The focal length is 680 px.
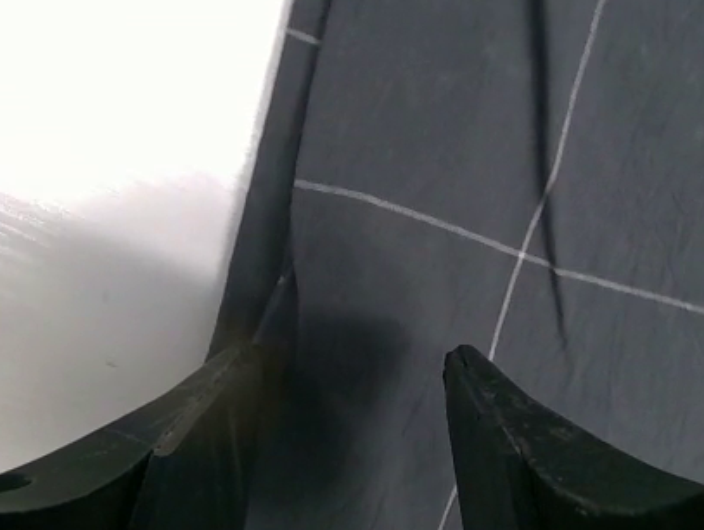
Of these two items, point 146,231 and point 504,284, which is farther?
point 504,284

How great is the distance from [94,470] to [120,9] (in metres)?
0.106

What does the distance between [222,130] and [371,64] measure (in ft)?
0.129

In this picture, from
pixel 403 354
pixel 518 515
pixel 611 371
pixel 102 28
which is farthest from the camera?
pixel 611 371

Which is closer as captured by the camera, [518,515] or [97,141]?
[518,515]

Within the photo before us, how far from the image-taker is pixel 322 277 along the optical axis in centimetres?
16.3

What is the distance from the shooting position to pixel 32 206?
14.7 cm

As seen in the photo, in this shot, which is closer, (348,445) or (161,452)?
(161,452)

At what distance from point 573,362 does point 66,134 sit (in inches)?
5.55

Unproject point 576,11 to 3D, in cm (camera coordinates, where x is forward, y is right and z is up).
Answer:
(17.6, 5.9, 6.6)

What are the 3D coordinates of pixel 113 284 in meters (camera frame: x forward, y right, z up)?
(0.152, -0.053, -0.004)

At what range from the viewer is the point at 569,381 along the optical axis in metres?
0.188

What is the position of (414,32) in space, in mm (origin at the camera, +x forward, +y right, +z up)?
(167, 15, 57)

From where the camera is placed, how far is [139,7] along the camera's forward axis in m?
0.151

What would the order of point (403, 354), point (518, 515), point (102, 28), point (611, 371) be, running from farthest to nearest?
point (611, 371), point (403, 354), point (102, 28), point (518, 515)

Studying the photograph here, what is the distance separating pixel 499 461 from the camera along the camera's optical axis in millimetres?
86

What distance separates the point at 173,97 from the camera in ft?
0.505

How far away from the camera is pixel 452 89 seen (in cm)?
16.9

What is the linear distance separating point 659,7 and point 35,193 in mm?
164

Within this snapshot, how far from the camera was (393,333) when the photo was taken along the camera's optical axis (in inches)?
6.64

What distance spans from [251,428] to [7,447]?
55 millimetres

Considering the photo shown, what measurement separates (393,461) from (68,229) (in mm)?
95

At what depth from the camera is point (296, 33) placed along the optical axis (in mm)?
158
